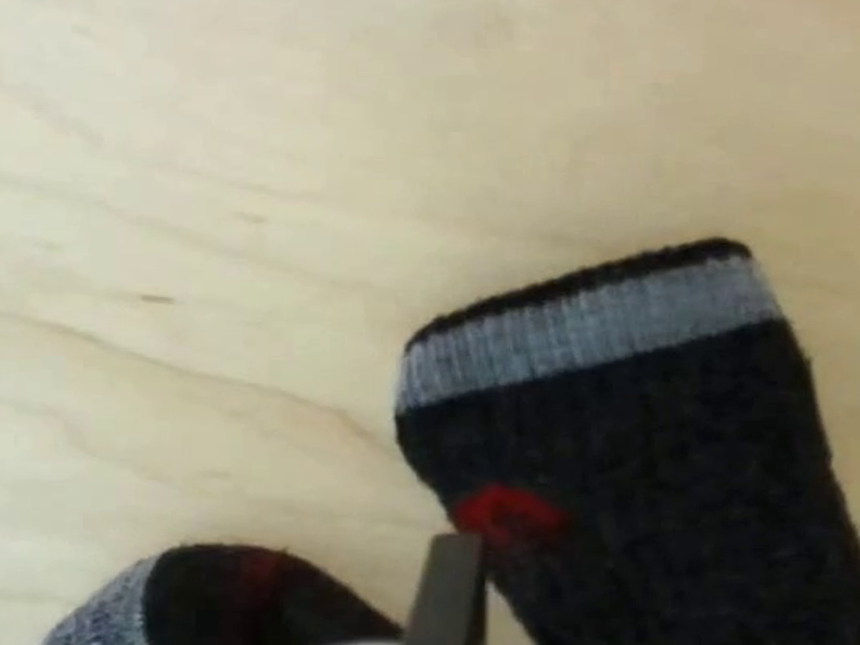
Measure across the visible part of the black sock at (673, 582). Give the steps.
Physical size ≈ 6.1 cm
Edges: (527, 632), (851, 522)
Size in pixels = √((851 - 527)² + (632 - 522)²) = 342 px
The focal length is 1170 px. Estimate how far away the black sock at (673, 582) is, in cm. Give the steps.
Distance = focal length · physical size / size in pixels = 1170 · 6.1 / 342 = 20.9 cm
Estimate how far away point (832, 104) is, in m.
0.214
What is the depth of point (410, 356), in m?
0.218
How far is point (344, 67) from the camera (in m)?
0.210
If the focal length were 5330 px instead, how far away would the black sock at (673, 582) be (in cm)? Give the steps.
Distance = focal length · physical size / size in pixels = 5330 · 6.1 / 342 = 95.1 cm
